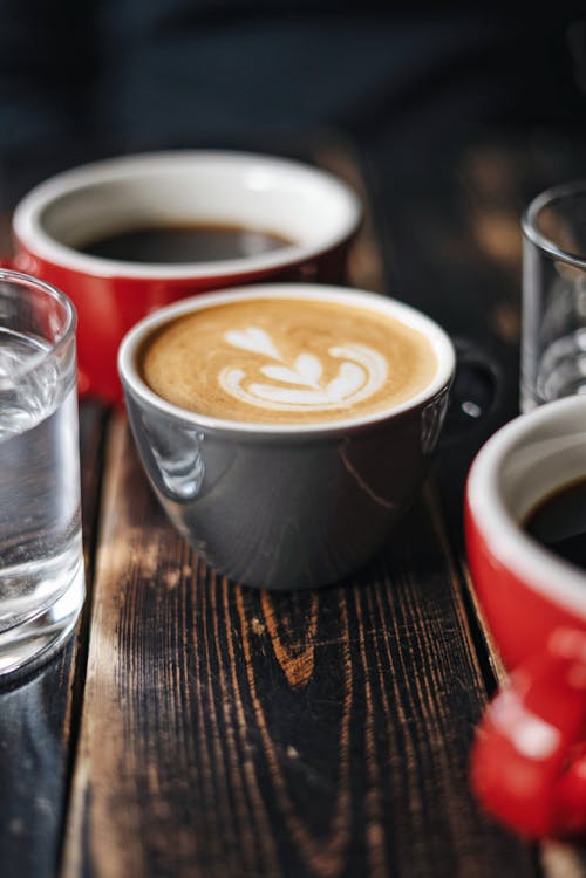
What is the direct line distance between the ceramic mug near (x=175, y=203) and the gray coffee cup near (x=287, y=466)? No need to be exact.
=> 0.20 m
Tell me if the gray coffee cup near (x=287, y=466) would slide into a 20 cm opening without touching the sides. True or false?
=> true
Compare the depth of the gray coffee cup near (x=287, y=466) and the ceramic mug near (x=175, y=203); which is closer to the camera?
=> the gray coffee cup
